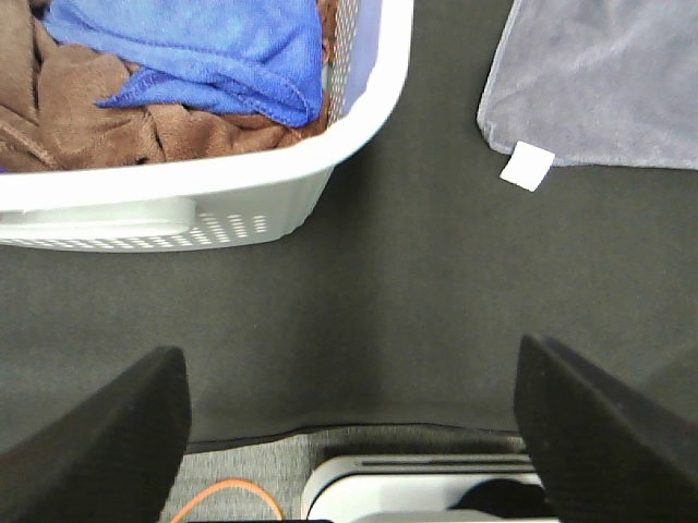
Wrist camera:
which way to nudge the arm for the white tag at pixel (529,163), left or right right
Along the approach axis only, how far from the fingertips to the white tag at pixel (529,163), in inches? 10.3
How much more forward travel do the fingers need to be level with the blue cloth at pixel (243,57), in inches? 8.1
